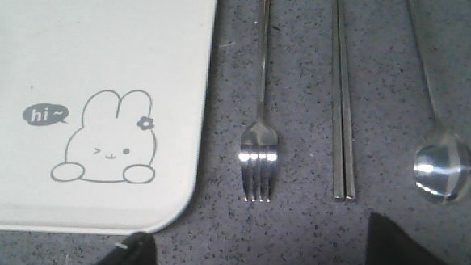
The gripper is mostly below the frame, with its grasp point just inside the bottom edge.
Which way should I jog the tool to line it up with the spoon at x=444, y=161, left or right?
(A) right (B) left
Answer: A
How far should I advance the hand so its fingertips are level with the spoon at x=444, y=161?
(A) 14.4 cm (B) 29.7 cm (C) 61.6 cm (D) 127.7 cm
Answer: A
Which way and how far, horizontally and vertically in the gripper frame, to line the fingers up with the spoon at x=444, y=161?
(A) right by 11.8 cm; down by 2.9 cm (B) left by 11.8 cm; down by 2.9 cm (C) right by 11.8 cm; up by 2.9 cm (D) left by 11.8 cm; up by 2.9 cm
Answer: A
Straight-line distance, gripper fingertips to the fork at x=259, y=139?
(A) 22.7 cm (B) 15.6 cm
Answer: B
